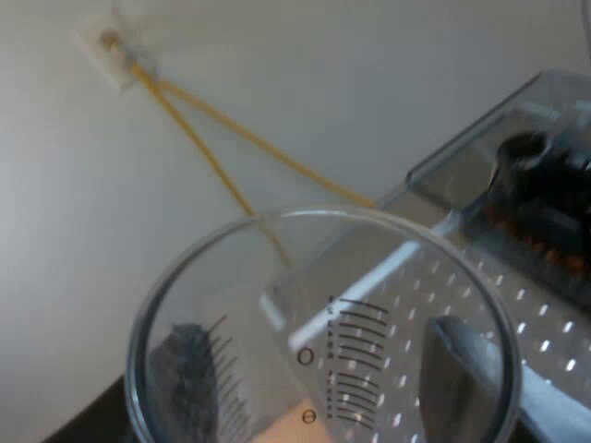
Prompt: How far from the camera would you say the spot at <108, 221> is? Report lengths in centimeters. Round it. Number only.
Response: 104

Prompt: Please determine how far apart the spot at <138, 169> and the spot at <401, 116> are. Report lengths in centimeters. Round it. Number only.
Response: 50

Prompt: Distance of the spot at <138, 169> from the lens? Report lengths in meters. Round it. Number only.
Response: 1.03

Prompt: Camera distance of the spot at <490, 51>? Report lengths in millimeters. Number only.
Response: 1062

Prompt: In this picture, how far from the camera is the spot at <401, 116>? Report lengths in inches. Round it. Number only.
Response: 42

